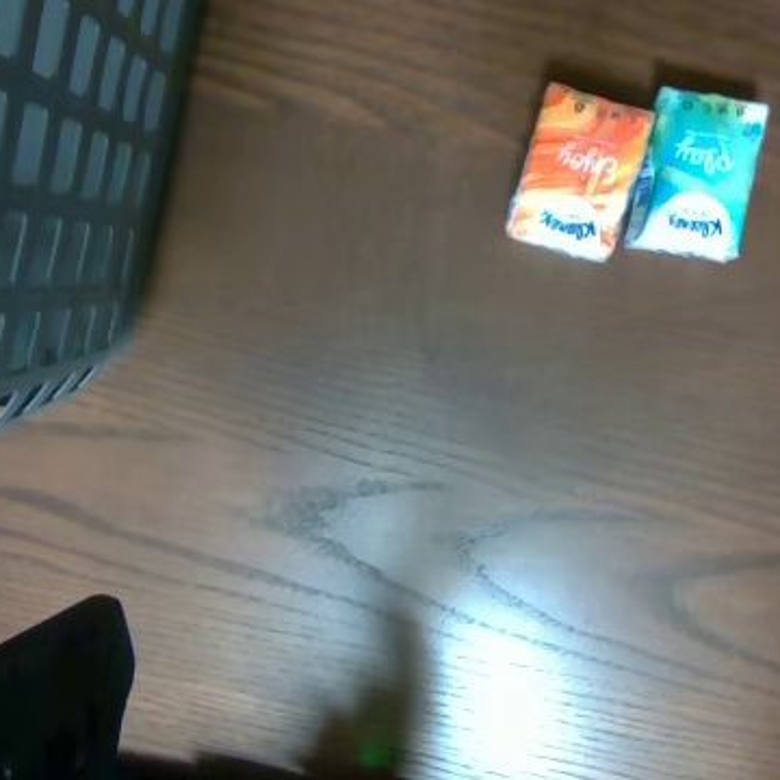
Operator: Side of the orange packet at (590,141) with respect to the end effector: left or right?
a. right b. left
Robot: a. right
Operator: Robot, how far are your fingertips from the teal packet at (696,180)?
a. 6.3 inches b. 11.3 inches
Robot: b. 11.3 inches
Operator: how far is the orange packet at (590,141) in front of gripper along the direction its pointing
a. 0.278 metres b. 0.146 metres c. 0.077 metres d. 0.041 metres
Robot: a. 0.278 metres
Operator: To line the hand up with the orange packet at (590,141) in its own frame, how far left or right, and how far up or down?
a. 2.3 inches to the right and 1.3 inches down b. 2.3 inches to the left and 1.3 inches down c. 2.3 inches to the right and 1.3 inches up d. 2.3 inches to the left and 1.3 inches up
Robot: c. 2.3 inches to the right and 1.3 inches up
